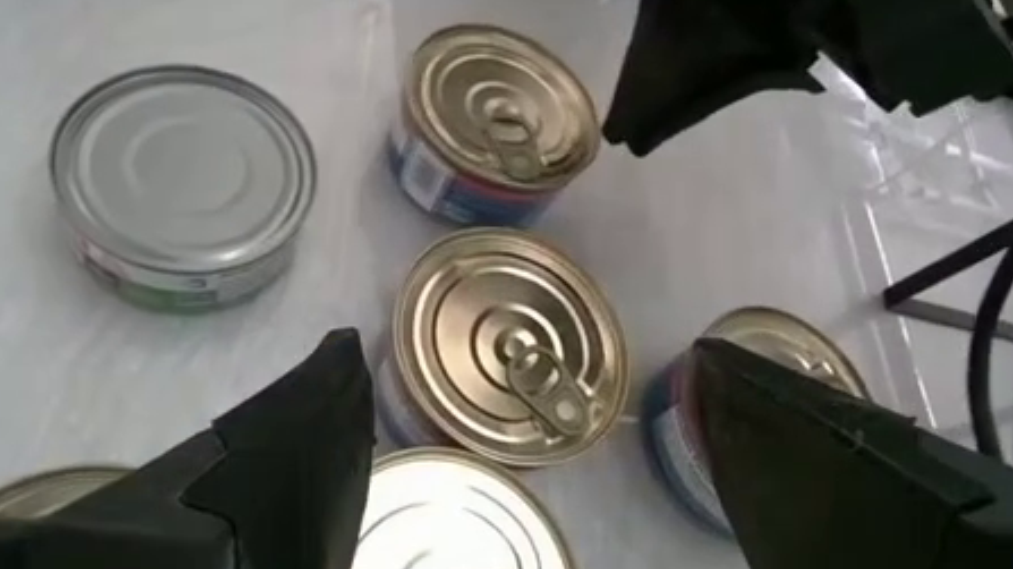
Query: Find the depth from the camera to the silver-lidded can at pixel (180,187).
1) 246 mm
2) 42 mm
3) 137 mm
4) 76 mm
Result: 1
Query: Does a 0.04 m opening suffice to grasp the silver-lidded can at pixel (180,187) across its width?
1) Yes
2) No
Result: 2
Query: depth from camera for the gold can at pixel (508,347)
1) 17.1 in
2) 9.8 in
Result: 2
